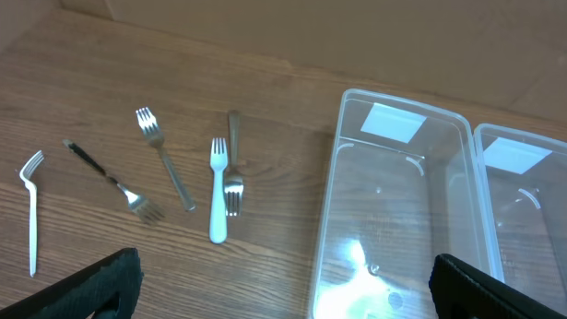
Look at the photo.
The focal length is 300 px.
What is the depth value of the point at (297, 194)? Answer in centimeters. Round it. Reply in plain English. The point at (297, 194) sits about 44 centimeters away.
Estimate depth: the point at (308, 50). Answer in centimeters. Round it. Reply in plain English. Its depth is about 57 centimeters.
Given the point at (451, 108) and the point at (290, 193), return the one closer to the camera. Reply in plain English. Pretty sure it's the point at (290, 193).
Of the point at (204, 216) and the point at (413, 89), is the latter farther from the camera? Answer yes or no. Yes
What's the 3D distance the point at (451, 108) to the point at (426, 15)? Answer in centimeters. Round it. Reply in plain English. It comes to 20 centimeters.
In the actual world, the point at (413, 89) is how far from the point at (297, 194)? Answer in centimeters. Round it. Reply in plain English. That's roughly 34 centimeters.
